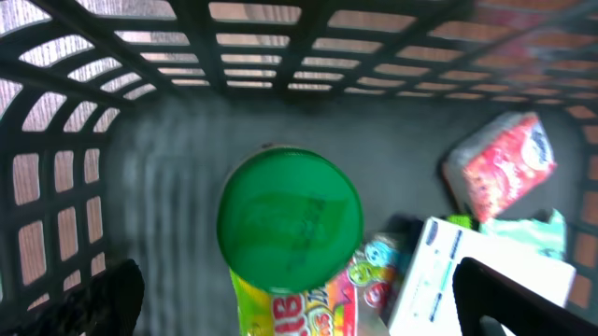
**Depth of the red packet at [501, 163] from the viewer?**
21.5 cm.

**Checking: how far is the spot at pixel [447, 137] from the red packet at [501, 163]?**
4.1 cm.

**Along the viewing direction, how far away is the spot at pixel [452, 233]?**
19.3 cm.

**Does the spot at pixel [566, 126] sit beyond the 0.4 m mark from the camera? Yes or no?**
No.

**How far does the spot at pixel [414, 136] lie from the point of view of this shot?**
22.9 cm.

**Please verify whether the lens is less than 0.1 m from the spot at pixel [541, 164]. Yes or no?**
No.

